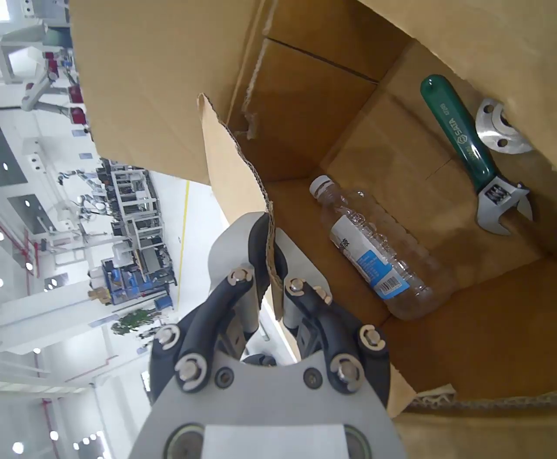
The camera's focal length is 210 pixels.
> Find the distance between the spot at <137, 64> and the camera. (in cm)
approximately 15 centimetres
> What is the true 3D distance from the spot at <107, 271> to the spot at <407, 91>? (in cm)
approximately 671 centimetres
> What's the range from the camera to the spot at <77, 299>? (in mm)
approximately 4995 millimetres
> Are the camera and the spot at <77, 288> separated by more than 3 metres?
yes
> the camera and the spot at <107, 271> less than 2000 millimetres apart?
no
